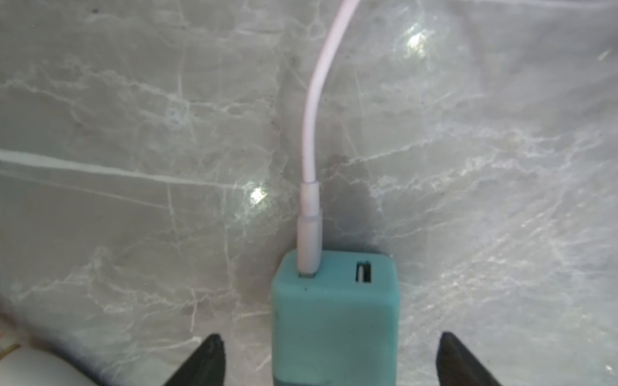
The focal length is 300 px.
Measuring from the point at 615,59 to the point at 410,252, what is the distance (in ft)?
0.28

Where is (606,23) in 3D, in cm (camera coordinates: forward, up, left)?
(8.1, 4.7, -8.9)

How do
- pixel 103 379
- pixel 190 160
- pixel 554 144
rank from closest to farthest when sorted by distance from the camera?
pixel 554 144
pixel 190 160
pixel 103 379

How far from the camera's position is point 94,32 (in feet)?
0.37

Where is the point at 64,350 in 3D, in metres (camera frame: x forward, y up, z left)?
(0.155, -0.069, 0.114)

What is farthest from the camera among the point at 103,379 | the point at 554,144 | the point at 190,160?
the point at 103,379

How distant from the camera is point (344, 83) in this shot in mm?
100

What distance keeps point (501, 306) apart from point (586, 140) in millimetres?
61

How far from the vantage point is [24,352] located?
0.475 feet

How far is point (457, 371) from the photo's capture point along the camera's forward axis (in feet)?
0.28

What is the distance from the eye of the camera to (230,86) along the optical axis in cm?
10.8

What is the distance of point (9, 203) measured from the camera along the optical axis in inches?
5.47

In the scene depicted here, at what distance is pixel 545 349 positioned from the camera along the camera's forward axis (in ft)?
0.36

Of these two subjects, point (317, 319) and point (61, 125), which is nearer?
point (317, 319)

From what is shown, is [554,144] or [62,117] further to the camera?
[62,117]

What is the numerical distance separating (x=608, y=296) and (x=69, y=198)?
210 mm

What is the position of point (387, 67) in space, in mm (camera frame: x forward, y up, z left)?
(96, 39, -26)

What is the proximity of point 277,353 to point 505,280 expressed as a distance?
0.08m

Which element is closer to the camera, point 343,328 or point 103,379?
point 343,328

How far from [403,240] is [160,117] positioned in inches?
3.93

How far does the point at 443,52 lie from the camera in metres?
0.09

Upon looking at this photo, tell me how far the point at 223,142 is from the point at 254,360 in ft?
0.29

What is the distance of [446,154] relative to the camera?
0.10m
